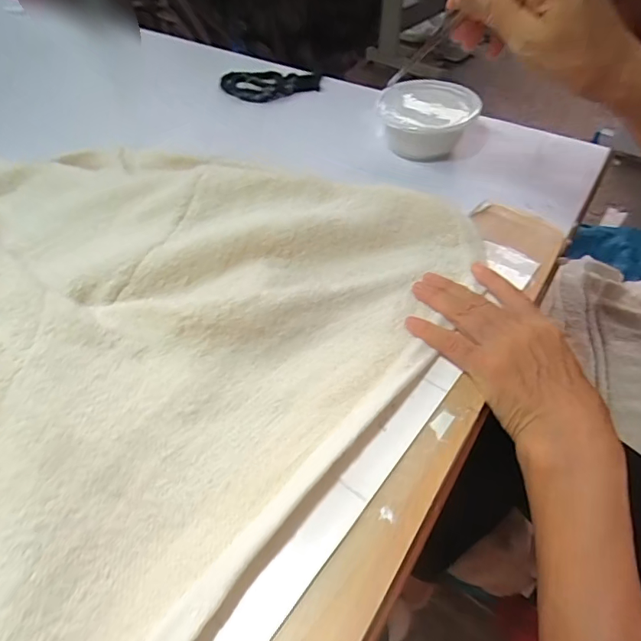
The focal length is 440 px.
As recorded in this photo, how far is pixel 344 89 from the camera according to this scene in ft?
2.05

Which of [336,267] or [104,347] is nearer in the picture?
[104,347]

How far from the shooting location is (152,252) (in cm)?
37.6

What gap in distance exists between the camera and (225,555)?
24.2 cm

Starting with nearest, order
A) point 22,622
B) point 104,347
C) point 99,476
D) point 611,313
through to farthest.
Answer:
1. point 22,622
2. point 99,476
3. point 104,347
4. point 611,313

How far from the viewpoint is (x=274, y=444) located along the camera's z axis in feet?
0.94

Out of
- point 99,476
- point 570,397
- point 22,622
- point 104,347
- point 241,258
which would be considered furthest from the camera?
point 241,258

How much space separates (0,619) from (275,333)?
0.718ft

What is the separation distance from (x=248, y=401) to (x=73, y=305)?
0.15m

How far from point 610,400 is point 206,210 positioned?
676 millimetres

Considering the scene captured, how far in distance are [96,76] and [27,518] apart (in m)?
0.74

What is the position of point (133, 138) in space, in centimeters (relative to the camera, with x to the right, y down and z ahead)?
(-34.3, -33.3, 80.9)

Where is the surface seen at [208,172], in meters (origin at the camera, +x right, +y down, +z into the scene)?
(-0.108, -0.143, 0.427)

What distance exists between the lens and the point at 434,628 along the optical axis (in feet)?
2.84

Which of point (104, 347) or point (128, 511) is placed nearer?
point (128, 511)

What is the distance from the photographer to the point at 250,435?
0.953 feet

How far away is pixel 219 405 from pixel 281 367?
5.2 cm

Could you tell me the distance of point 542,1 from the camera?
0.27 meters

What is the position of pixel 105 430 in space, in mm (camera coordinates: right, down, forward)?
(-135, 69, 278)

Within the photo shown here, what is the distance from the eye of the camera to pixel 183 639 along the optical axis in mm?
213

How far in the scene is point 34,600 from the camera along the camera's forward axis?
0.737 feet

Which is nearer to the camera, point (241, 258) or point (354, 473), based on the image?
point (354, 473)

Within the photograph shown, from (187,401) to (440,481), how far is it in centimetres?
17.4
